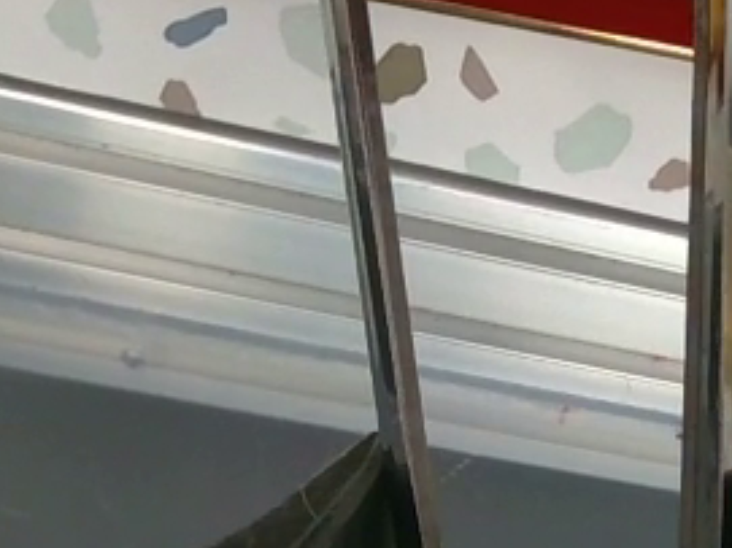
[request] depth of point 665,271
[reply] 27.4 cm.
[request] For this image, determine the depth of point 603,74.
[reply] 24.7 cm.
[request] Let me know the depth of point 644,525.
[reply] 32.3 cm.
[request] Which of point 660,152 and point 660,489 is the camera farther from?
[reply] Point 660,489.
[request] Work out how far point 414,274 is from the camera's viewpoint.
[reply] 28.7 cm.
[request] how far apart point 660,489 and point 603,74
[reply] 13.6 cm.
